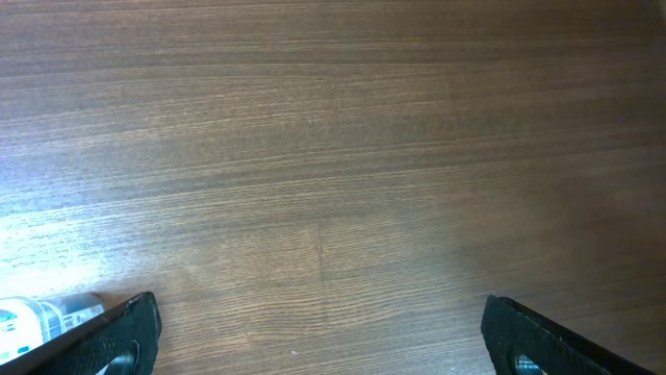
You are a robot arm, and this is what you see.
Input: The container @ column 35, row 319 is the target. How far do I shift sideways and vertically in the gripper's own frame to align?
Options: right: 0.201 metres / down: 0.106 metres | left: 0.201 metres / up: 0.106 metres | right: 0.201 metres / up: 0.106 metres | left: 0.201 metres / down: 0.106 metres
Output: left: 0.201 metres / down: 0.106 metres
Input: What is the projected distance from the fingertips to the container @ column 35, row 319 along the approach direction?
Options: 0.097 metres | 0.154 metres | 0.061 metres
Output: 0.097 metres
